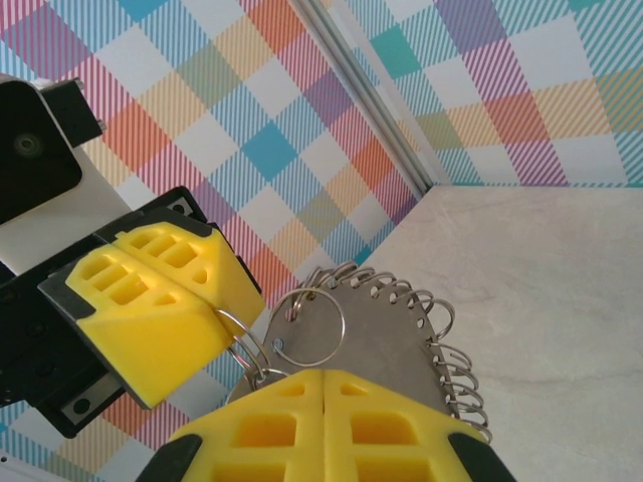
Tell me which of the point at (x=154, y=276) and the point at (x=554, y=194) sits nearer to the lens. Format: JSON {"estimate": "point at (x=154, y=276)"}
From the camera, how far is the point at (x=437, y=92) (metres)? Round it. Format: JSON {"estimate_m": 0.72}
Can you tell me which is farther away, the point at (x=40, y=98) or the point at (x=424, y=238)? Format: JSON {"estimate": "point at (x=424, y=238)"}
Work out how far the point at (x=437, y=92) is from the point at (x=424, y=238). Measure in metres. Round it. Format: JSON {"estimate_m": 0.27}
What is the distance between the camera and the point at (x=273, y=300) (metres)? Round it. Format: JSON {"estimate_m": 0.83}
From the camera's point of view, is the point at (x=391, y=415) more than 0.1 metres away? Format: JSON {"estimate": false}
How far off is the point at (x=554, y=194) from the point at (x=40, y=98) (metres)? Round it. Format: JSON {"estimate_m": 0.70}
